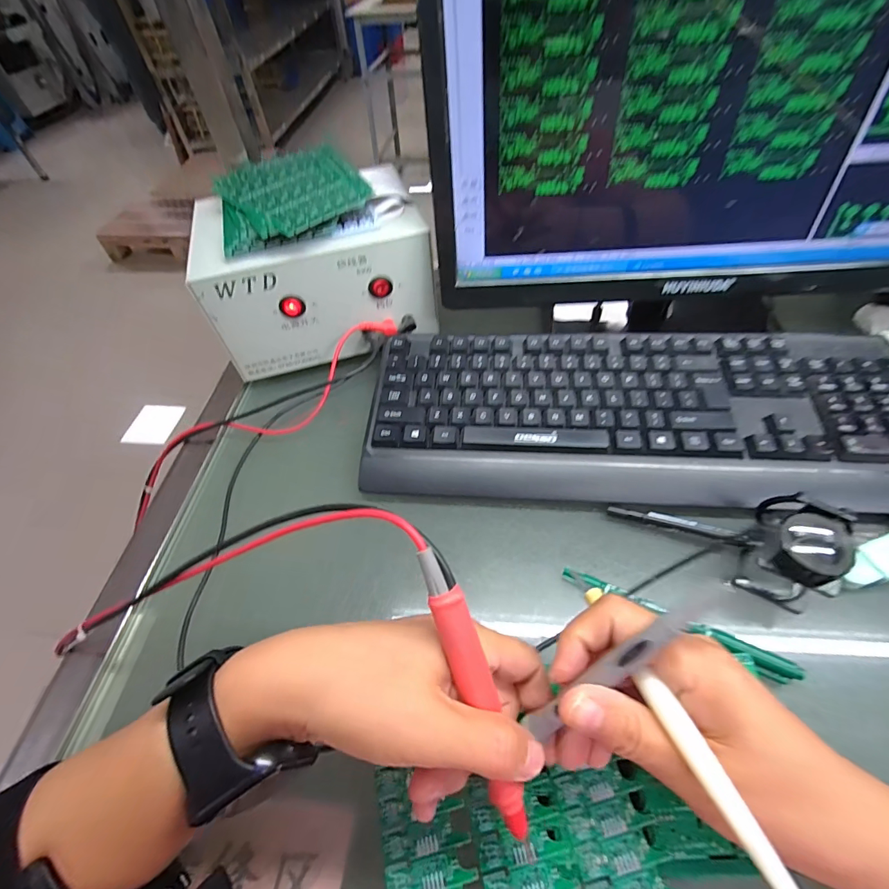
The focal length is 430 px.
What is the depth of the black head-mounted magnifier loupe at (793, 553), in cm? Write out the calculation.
Edges: (818, 502), (779, 606)
Real size ≈ 7.0 cm
Apparent size = sqrt((818 - 779)^2 + (606 - 502)^2) = 111 px
Distance = focal length * real size / apparent size = 430 * 7.0 / 111 = 27.1 cm
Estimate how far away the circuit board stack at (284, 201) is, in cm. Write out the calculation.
Edges: (222, 229), (373, 190)
Real size ≈ 13.7 cm
Apparent size = sqrt((373 - 222)^2 + (229 - 190)^2) = 156 px
Distance = focal length * real size / apparent size = 430 * 13.7 / 156 = 37.8 cm
